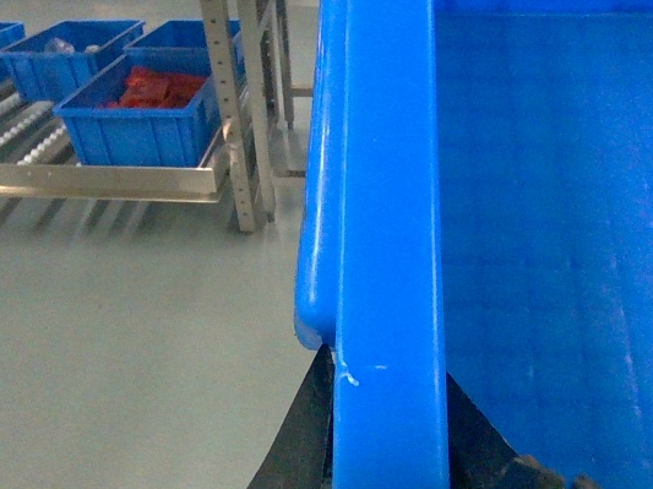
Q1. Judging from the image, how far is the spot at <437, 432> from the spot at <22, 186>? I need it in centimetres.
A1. About 152.9 centimetres.

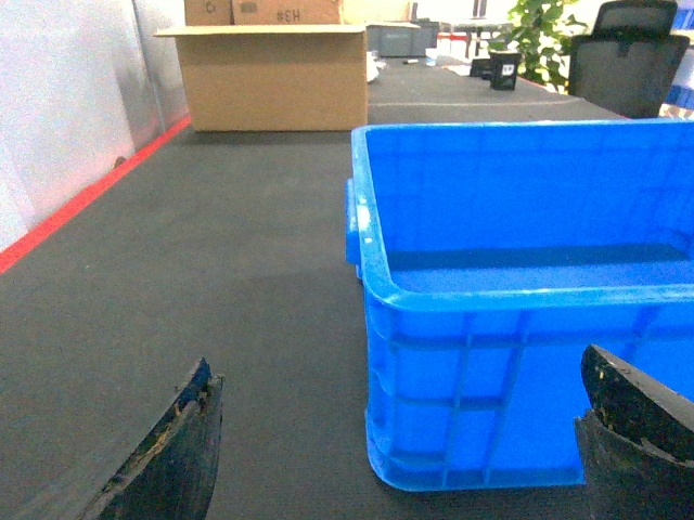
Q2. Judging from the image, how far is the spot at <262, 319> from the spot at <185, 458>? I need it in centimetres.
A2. About 39.8 centimetres.

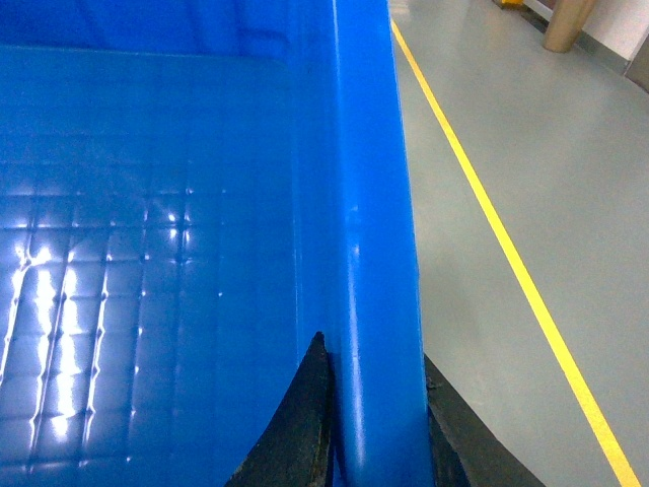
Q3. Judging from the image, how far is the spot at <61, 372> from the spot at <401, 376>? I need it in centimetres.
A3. About 21.2 centimetres.

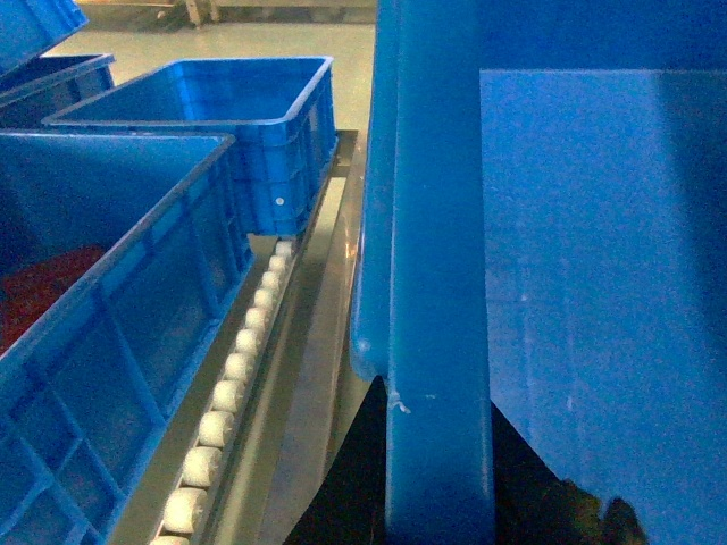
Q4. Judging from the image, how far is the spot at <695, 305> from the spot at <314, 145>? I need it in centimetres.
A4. About 60.3 centimetres.

